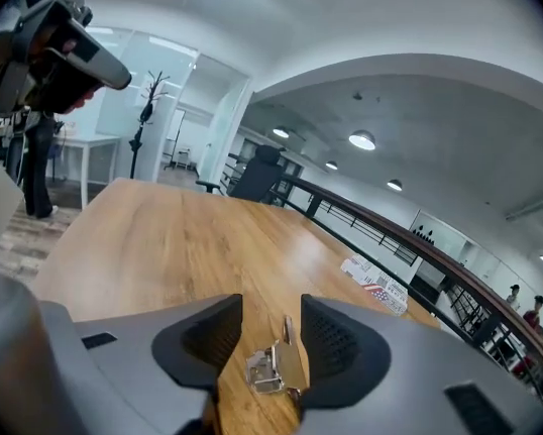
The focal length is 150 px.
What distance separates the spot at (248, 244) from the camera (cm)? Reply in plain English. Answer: Estimated at 42.8 cm.
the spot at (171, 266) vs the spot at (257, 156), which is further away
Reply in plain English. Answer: The spot at (257, 156) sits farther back.
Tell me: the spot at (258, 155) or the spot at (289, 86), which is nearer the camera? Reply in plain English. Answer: The closer one is the spot at (258, 155).
